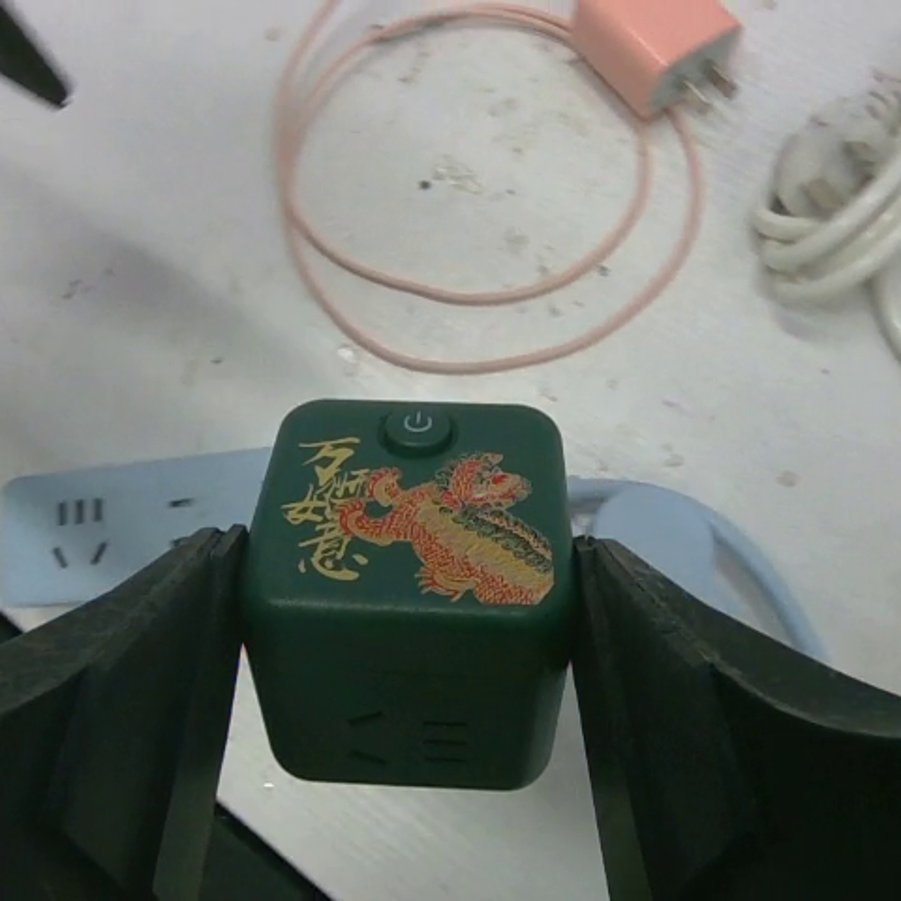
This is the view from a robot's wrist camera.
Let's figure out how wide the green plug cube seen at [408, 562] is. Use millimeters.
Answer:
52 mm
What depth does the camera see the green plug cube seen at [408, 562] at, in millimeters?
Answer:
130 mm
